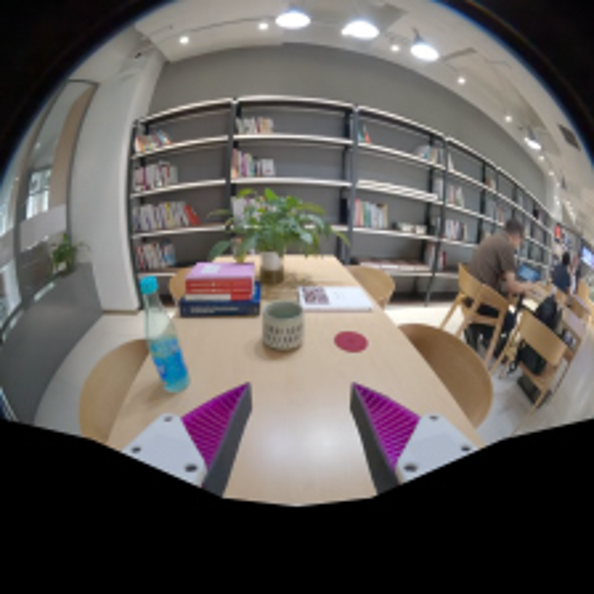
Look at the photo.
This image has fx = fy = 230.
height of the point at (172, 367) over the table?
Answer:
6.6 centimeters.
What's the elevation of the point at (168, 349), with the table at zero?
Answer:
10.7 centimeters.
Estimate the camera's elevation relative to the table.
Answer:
34.7 centimeters.
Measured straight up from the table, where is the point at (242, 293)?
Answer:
7.0 centimeters.
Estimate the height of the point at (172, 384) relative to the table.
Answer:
2.8 centimeters.
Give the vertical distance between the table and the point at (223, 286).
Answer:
9.2 centimeters.
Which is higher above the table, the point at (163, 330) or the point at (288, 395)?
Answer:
The point at (163, 330).
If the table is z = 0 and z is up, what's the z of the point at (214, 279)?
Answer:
11.3 centimeters.
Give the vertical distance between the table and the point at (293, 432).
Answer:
0.0 centimeters.
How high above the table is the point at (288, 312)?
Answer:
6.6 centimeters.
